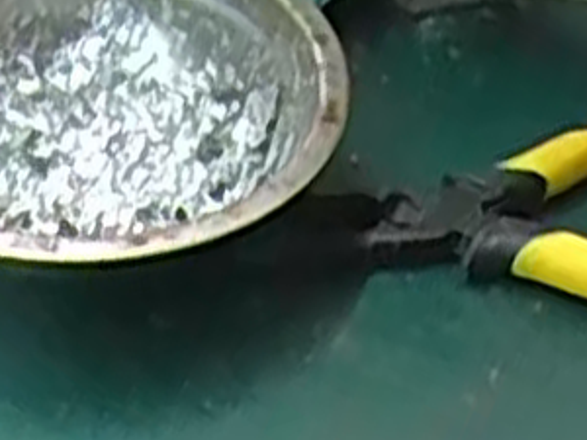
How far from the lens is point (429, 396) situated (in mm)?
334

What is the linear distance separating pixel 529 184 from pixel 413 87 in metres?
0.060

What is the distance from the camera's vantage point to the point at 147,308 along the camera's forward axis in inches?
13.49

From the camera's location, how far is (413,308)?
0.352 meters

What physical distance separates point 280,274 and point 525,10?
139 mm

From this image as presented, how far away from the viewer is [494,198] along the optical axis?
1.202 ft

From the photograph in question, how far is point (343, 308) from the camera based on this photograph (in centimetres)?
34.8

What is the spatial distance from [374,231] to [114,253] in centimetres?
8.1

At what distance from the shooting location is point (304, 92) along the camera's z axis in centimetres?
35.8

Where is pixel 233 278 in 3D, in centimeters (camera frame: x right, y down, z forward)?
(-1.5, 1.5, 34.9)

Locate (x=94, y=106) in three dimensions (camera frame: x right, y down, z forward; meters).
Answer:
(-0.052, -0.029, 0.365)

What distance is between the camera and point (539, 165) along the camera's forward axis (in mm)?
370

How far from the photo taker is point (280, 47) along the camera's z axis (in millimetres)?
372

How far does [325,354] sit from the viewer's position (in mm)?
341

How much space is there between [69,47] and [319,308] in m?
0.110

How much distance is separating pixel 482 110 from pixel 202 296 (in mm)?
123

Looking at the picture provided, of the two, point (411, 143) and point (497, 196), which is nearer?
point (497, 196)

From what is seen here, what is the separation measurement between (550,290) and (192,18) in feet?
0.414

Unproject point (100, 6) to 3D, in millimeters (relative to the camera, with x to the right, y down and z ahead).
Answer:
(-54, -60, 393)
